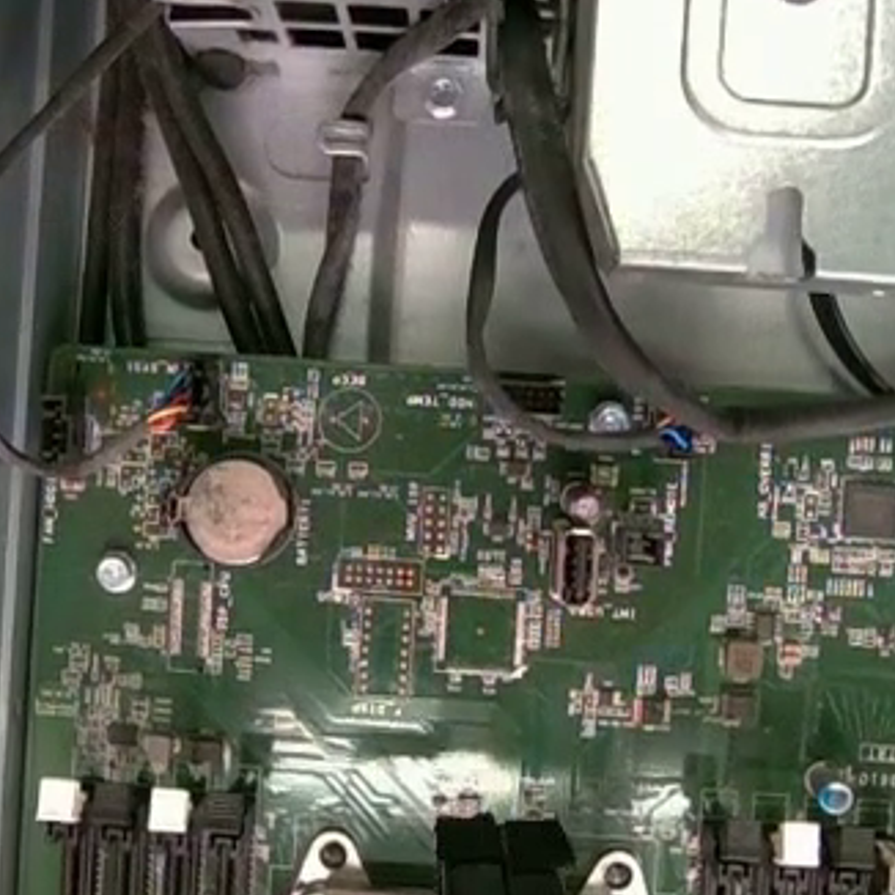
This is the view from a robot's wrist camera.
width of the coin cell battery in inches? 0.9
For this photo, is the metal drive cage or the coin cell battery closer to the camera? metal drive cage
